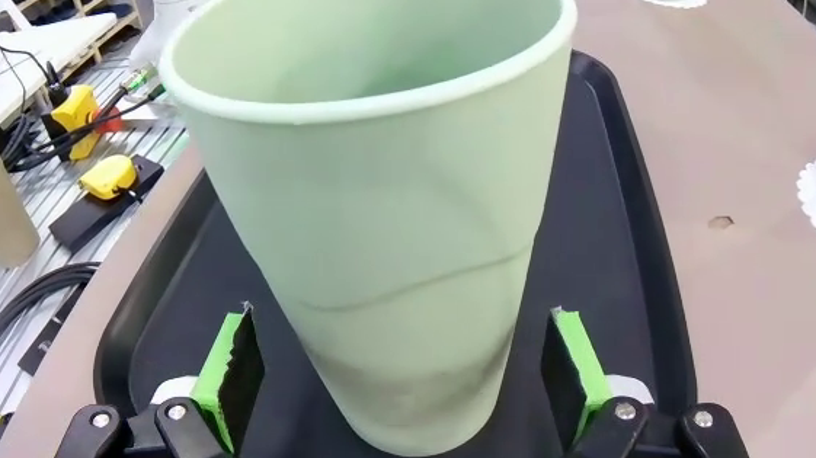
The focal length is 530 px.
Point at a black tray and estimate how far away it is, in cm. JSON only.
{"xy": [601, 260], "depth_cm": 24.1}
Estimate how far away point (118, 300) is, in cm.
25.8
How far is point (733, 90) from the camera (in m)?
0.34
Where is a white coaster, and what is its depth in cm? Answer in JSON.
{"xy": [815, 175], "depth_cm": 26.2}
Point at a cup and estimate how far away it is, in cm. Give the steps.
Location: (394, 290)
Opposite edges: (204, 161), (538, 221)
Apparent size = sqrt((538 - 204)**2 + (221 - 161)**2) = 339 px
True size ~ 6.9 cm
Depth = focal length * true size / apparent size = 530 * 6.9 / 339 = 10.8 cm
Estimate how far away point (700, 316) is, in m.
0.21
